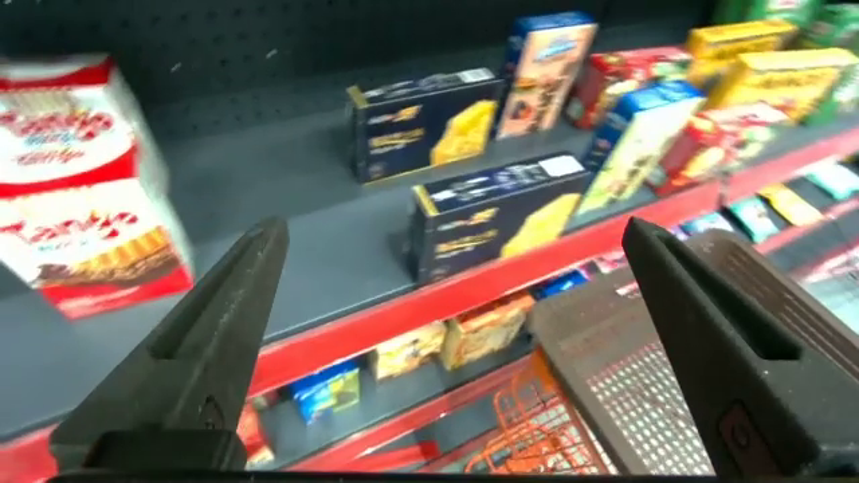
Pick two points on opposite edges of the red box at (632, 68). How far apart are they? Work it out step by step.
Actual size: about 16.8 cm
Endpoints: (568, 103), (675, 46)
Size in the image = sqrt((675 - 568)^2 + (103 - 46)^2) = 121 px
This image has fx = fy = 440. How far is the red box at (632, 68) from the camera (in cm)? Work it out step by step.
Distance = focal length * actual size / size in the image = 440 * 16.8 / 121 = 61.1 cm
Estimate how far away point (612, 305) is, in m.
0.578
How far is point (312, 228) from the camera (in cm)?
47.5
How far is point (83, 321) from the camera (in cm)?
38.0
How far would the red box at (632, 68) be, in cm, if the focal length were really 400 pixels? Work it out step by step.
Distance = focal length * actual size / size in the image = 400 * 16.8 / 121 = 55.5 cm
